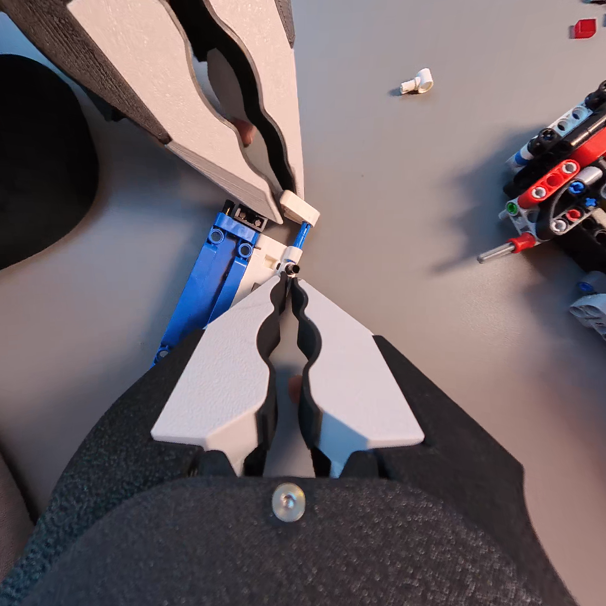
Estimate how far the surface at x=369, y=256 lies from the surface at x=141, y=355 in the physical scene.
The direct distance between the surface at x=141, y=355 and the surface at x=369, y=256 works out to 14.0 centimeters.

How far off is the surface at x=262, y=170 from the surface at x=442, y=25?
Taking depth into account, the surface at x=442, y=25 and the surface at x=262, y=170 are 13.0 centimeters apart.

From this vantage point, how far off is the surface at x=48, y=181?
The surface at x=48, y=181 is at a depth of 15.7 centimeters.

